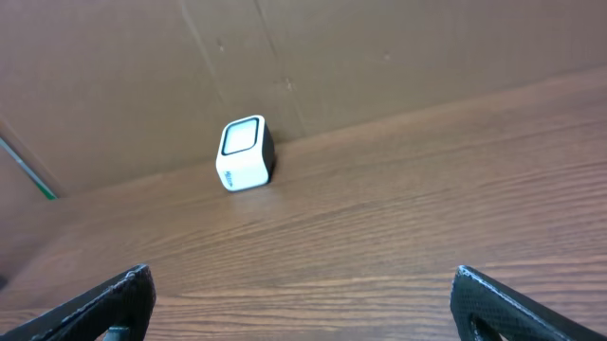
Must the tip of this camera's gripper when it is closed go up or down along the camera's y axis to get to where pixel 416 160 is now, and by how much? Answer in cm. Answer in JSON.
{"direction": "up", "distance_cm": 4.7}

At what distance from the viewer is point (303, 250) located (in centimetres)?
37.4

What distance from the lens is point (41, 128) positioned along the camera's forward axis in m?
0.80

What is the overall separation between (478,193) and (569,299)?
142 mm

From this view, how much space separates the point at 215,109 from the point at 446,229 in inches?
20.53

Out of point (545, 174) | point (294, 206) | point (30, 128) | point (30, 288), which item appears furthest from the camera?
point (30, 128)

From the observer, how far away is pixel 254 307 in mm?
327

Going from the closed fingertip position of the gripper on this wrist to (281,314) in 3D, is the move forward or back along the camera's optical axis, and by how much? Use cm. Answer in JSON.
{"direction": "forward", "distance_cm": 21.4}

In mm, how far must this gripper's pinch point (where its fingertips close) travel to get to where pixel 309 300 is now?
238

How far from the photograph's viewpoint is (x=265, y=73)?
1.990ft

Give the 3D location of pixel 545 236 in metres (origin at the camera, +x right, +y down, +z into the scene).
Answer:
(0.228, 0.063, 0.283)

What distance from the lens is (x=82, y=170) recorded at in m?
0.86

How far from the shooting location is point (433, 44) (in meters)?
0.52

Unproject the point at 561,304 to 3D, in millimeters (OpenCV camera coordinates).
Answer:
(199, 103, 232)

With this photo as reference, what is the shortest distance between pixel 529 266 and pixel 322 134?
43.2 cm

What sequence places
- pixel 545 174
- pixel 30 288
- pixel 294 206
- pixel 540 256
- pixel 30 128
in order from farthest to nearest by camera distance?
pixel 30 128
pixel 30 288
pixel 294 206
pixel 545 174
pixel 540 256

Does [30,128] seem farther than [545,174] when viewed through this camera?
Yes

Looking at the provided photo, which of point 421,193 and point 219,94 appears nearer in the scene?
point 421,193

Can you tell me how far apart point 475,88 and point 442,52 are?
0.09 meters

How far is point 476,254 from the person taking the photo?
29.1 centimetres

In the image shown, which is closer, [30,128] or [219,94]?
[219,94]

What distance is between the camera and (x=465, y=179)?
0.38m

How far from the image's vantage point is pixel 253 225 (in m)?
0.45

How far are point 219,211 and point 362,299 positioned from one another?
0.31 m

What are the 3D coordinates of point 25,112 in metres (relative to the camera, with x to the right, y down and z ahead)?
(-0.706, -0.146, 0.781)

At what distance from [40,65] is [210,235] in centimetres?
61.1

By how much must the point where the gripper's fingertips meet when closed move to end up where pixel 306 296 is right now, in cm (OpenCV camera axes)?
(0.7, 9.7, 22.2)
